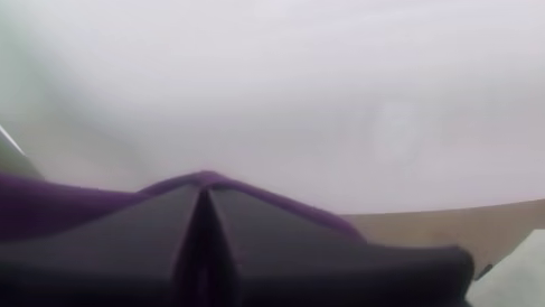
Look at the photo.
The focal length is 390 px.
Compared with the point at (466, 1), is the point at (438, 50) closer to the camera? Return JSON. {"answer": false}
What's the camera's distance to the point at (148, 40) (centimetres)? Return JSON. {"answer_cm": 56.6}
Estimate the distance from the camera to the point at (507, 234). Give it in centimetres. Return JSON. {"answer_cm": 45.5}
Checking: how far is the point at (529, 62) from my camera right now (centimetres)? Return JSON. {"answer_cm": 42.0}
